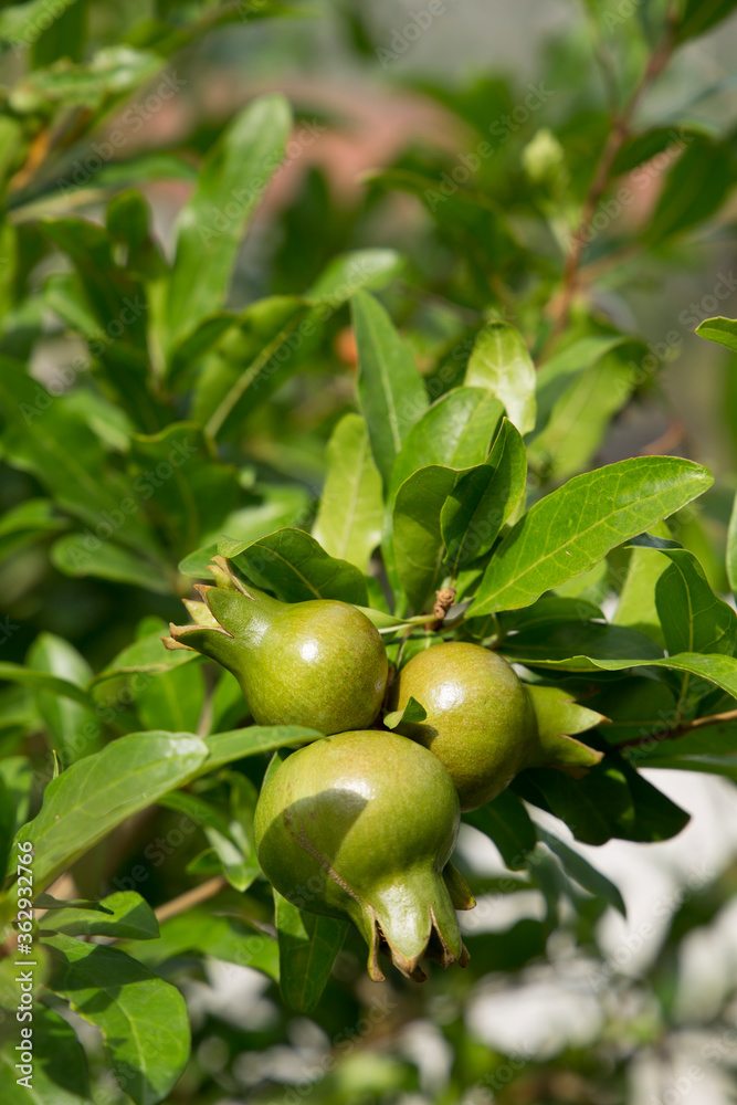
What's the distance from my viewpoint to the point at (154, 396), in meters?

about 0.383 m

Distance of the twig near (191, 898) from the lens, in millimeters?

about 339 mm

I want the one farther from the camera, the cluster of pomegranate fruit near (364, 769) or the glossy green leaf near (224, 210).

the glossy green leaf

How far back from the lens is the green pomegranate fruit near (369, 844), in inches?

about 9.8 in

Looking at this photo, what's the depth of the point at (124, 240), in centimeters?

about 38.0 cm

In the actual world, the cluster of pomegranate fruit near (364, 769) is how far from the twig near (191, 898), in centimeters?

about 10.5 cm

